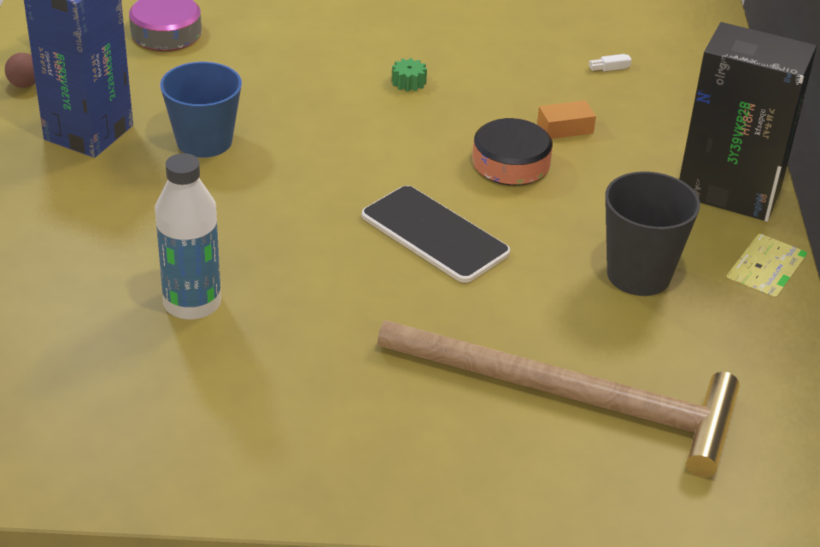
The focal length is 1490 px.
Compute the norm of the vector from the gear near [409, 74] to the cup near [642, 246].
0.43 m.
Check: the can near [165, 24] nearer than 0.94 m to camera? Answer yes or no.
No.
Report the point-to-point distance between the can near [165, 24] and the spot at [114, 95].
0.19 m.
